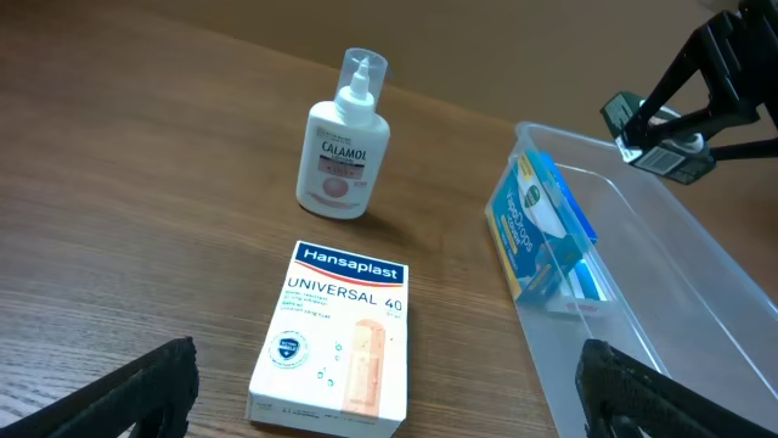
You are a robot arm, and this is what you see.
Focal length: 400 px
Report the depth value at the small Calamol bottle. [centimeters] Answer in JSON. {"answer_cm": 28.7}
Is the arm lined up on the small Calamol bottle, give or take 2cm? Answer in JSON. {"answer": false}
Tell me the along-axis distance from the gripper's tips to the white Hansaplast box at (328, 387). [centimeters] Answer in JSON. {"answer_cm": 7.4}
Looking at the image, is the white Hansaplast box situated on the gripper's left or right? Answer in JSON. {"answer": "left"}
